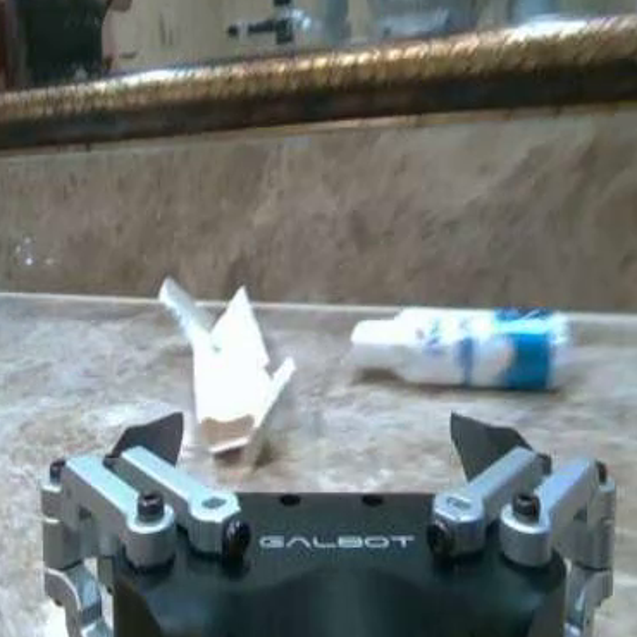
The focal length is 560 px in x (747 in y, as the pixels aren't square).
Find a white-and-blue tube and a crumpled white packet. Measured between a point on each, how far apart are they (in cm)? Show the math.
White-and-blue tube: at (465, 345), depth ≈ 37.1 cm
Crumpled white packet: at (229, 369), depth ≈ 36.8 cm
Gap across the image ≈ 15.6 cm
Depth gap = 37.1 − 36.8 = 0.3 cm
Straight-line distance = √(gap across the image² + depth gap²) = √(15.6² + 0.3²) = 15.6 cm
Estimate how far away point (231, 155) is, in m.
0.539
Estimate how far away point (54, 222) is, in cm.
62.4
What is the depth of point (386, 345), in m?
0.391
